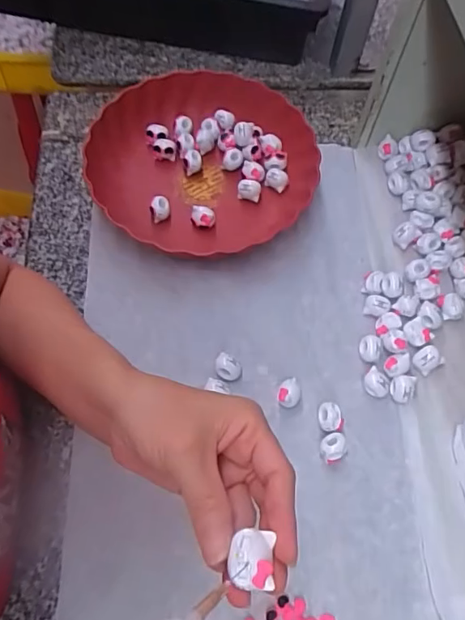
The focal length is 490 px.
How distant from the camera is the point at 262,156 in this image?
0.572 m

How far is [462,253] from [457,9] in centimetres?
23.2

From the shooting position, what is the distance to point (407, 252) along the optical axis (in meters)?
0.515

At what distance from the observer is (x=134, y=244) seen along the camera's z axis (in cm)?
53.2

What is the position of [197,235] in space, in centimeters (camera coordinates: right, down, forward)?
(-3.8, -8.1, 53.4)

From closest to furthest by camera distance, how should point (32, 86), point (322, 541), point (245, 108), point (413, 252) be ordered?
point (322, 541) → point (413, 252) → point (245, 108) → point (32, 86)

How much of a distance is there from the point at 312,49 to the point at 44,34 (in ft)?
1.962

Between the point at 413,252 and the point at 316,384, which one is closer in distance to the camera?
the point at 316,384

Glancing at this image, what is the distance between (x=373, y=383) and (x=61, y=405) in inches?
10.97

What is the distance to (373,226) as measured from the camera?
54.4 cm

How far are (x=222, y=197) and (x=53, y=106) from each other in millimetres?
245

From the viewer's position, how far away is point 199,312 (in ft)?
1.616

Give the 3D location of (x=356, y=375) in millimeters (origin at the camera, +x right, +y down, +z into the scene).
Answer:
(119, 63, 471)

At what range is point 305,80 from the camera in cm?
64.2

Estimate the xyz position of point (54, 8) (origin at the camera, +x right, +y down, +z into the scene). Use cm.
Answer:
(-23.0, -39.0, 63.4)

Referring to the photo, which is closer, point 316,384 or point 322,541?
point 322,541

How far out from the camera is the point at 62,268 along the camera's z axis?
1.671 ft

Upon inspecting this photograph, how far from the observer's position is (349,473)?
436mm

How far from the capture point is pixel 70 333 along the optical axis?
0.339 metres

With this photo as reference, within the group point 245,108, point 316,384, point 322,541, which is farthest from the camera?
point 245,108

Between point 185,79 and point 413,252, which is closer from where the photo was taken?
point 413,252

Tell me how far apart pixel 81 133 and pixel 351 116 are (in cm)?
33.4

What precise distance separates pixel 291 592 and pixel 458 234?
1.243 ft
